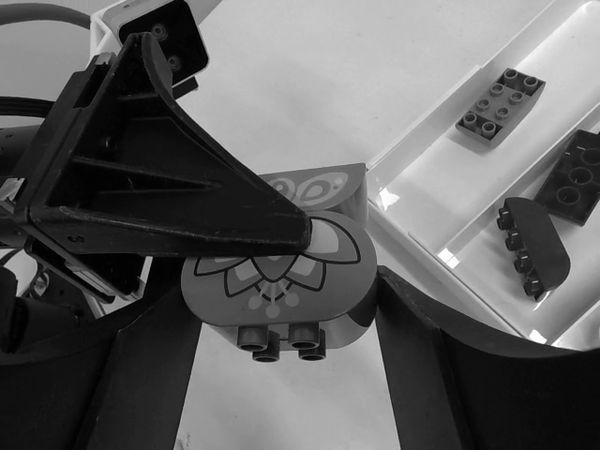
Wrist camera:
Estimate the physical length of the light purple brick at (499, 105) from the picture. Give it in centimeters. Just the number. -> 6
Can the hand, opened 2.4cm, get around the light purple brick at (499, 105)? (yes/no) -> no
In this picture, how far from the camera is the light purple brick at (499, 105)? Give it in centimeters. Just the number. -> 28
